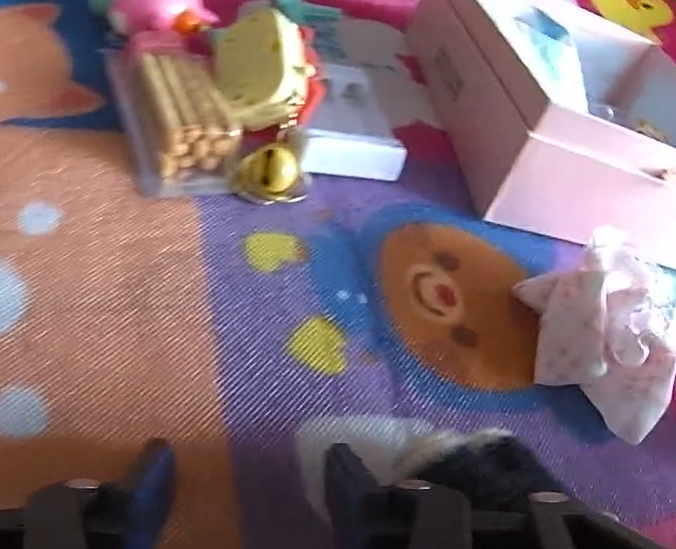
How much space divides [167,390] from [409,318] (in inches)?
3.69

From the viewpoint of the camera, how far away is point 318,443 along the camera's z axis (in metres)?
0.178

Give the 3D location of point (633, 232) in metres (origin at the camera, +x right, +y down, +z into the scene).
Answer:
(0.152, -0.023, 0.295)

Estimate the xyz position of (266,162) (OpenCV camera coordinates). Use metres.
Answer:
(-0.027, -0.044, 0.239)

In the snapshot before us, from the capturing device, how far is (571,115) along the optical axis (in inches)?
9.65

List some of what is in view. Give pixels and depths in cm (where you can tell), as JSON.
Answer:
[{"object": "gold bell", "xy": [268, 170], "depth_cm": 23.8}, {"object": "sandwich toy", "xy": [261, 66], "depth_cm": 25.8}, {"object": "crumpled lace cloth", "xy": [610, 331]}]

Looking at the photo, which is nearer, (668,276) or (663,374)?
(663,374)

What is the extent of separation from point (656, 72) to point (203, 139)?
1.204ft

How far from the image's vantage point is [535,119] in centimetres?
25.0

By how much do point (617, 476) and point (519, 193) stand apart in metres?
0.128

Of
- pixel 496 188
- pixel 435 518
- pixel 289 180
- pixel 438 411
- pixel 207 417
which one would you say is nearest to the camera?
pixel 435 518

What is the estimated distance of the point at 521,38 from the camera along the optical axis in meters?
0.291

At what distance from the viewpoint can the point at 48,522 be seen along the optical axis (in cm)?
7.9

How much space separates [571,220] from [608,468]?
0.123 meters

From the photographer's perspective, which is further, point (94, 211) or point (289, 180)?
point (289, 180)

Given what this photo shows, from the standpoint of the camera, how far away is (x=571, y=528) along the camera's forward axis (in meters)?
0.088

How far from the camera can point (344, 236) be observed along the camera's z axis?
24.9 centimetres

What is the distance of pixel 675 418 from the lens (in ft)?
0.783
